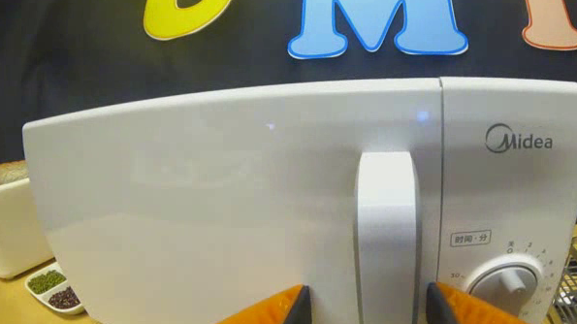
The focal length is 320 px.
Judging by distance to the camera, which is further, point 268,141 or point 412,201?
point 268,141

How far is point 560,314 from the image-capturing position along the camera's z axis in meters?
0.171

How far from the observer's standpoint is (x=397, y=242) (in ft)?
0.311

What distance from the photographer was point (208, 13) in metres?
0.595

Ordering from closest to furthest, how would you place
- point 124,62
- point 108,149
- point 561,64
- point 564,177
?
point 564,177 < point 108,149 < point 561,64 < point 124,62

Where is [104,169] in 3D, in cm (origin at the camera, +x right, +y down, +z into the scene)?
(-10.7, 0.4, 16.0)

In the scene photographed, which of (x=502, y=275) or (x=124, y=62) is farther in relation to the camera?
(x=124, y=62)

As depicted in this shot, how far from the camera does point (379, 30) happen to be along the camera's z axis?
511 millimetres

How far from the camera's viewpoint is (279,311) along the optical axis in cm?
11.5

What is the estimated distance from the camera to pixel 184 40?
24.29 inches

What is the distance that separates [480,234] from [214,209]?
0.116 m

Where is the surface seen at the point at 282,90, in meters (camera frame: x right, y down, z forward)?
(-0.003, -0.032, 0.122)

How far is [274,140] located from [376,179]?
0.148 ft

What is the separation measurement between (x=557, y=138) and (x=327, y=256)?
0.370 feet

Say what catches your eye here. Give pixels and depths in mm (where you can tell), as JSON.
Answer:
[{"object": "microwave", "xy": [246, 228], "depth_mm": 139}, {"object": "toaster", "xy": [2, 226]}]

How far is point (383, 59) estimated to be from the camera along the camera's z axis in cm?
51.6

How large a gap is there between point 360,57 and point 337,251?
485 millimetres

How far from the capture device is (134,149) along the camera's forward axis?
149 mm
